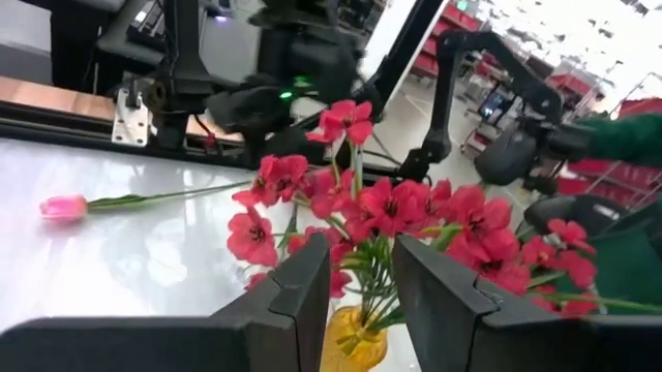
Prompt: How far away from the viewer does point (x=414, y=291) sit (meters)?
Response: 0.09

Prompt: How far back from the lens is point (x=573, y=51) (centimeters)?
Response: 415

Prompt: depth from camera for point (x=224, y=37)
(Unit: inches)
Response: 41

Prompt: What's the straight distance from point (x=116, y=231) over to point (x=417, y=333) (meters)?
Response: 0.46

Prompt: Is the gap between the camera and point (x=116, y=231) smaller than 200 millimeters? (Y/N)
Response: N

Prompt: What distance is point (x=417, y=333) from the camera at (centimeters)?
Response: 9

